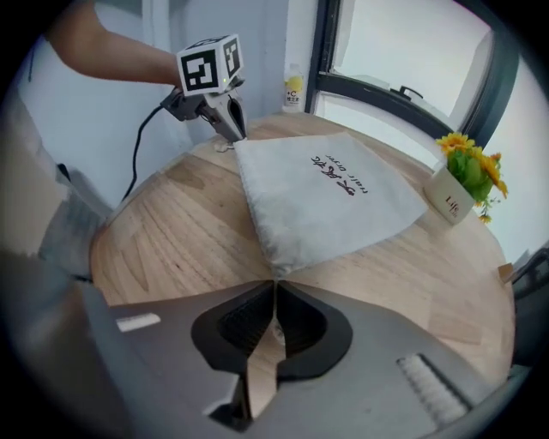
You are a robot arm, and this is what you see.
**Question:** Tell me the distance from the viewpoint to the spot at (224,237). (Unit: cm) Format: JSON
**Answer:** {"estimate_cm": 13.3}

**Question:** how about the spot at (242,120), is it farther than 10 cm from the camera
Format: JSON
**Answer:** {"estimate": true}

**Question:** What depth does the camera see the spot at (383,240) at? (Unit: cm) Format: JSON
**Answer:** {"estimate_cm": 13.0}

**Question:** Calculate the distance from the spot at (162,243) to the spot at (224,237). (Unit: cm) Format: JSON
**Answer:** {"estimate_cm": 8.3}

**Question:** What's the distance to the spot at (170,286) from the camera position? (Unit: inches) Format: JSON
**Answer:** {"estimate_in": 3.9}

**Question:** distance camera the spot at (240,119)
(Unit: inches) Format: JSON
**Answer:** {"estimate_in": 8.8}

